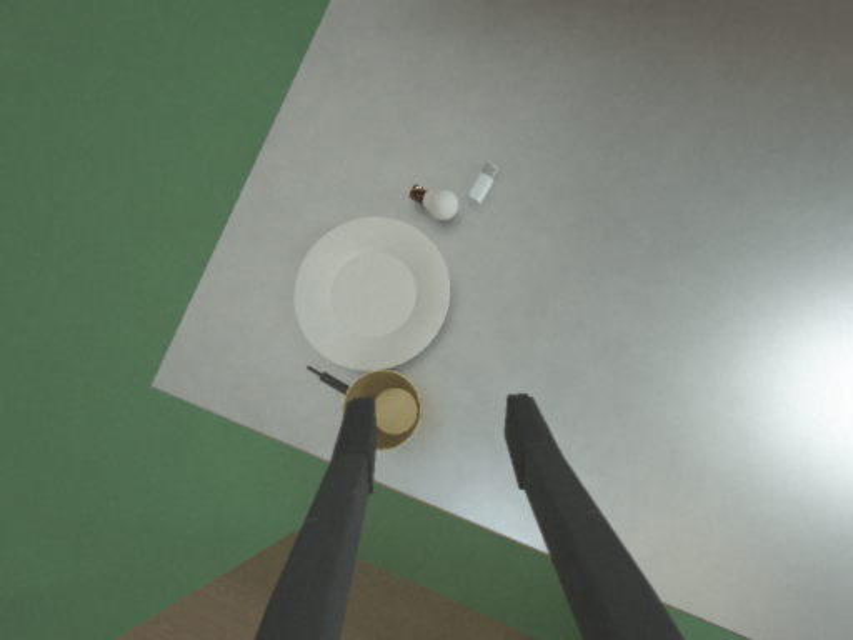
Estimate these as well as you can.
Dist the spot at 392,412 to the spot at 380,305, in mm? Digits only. 108
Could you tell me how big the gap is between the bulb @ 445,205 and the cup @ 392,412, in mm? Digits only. 169
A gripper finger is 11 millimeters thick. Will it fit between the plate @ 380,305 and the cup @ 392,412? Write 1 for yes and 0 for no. 1
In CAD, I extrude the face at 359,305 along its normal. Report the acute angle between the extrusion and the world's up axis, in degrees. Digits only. 0
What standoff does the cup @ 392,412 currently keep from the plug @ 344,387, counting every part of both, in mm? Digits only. 15
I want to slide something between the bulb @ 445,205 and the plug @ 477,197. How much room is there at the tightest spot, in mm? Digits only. 12
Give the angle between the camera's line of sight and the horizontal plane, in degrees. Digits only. 77
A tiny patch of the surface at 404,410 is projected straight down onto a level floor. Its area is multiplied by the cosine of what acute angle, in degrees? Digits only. 0
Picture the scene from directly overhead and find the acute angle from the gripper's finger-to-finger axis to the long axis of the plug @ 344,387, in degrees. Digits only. 31
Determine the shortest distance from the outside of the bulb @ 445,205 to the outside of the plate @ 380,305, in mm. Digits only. 21
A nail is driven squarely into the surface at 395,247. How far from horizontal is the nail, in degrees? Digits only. 68
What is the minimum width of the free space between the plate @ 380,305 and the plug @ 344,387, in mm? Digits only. 15
